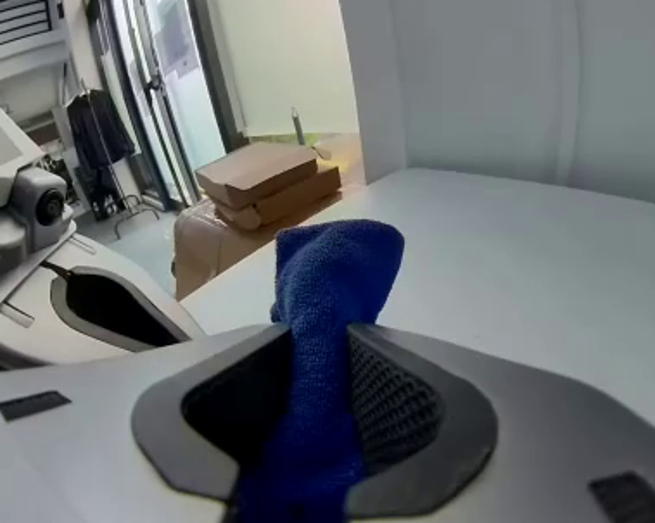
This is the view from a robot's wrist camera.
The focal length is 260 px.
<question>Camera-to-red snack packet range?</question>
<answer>red snack packet not visible</answer>
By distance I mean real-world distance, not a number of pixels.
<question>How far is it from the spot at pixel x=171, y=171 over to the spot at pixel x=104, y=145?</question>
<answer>89.4 centimetres</answer>
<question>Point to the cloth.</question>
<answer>x=325, y=320</answer>
